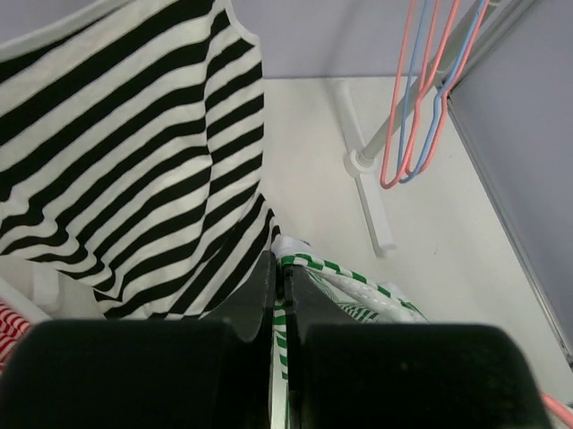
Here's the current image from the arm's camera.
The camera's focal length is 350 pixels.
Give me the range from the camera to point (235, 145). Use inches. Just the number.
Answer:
19
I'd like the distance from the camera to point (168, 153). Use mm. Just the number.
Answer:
406
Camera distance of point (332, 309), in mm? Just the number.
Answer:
86
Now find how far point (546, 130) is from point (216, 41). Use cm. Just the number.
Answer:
65
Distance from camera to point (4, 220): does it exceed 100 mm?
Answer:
yes
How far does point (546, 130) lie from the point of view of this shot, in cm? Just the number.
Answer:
66
